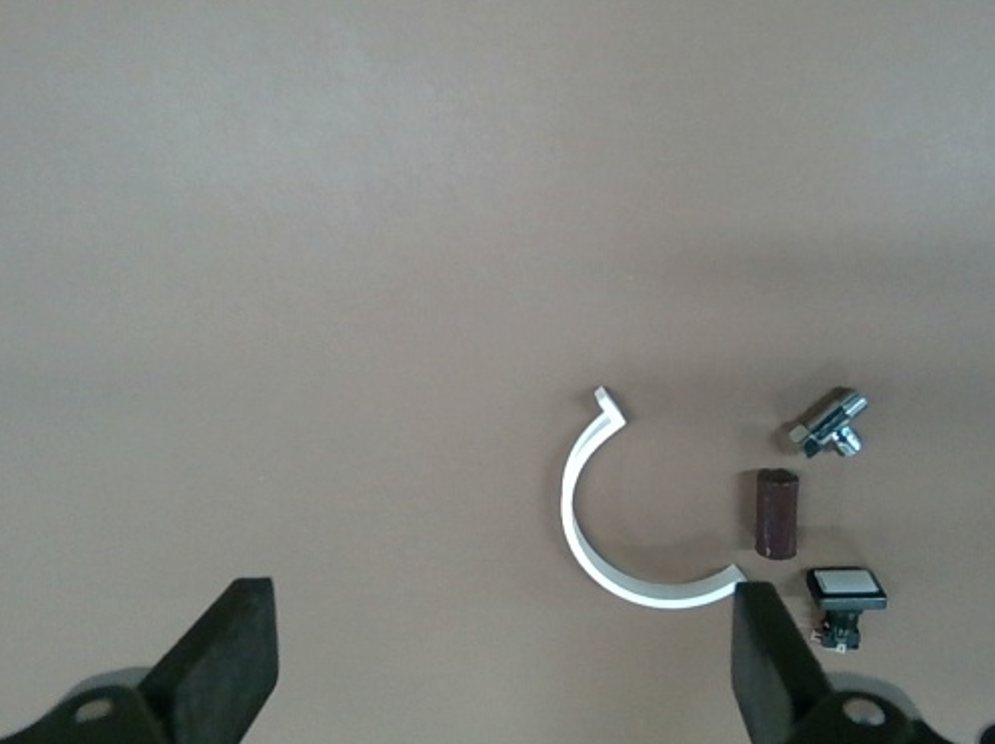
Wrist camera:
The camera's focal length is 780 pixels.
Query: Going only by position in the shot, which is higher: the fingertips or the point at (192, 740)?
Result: the fingertips
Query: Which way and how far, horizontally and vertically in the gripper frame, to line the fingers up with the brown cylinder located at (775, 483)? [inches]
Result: 6.7 in right, then 3.2 in down
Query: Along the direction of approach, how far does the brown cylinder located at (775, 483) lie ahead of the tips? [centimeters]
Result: around 39.3 cm
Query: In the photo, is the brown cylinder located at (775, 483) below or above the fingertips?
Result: above
